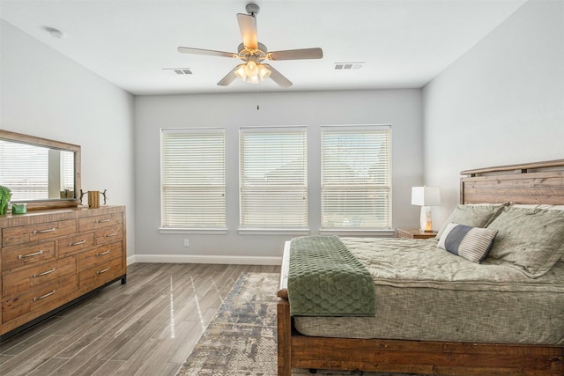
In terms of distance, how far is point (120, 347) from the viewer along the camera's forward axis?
215 cm

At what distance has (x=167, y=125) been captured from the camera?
4559 millimetres

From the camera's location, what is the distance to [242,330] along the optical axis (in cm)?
235

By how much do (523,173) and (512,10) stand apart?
149 centimetres

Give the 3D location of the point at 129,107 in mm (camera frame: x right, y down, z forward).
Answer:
(-2528, -1334, 4492)

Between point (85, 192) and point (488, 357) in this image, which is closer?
point (488, 357)

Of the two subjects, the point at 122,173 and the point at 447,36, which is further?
the point at 122,173

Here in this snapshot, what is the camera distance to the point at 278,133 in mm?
4449

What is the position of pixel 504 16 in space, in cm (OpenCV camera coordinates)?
(208, -160, 252)

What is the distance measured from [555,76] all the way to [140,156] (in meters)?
5.19

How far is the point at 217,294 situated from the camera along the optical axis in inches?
125

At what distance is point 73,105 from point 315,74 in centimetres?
314

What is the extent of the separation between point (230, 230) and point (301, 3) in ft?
10.9

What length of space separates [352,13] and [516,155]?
2.00 metres

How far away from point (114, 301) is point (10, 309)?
958 millimetres

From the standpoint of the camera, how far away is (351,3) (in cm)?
235

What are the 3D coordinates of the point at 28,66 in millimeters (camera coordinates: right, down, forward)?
(-2627, -1261, 2801)

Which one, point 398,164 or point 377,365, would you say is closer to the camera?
point 377,365

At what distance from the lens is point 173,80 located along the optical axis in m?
3.95

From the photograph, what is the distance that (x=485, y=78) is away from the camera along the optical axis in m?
2.88

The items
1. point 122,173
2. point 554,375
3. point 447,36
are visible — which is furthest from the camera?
point 122,173

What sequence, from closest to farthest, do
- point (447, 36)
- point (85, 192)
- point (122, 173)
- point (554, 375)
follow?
point (554, 375) < point (447, 36) < point (85, 192) < point (122, 173)

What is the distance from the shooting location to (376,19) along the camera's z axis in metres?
2.57
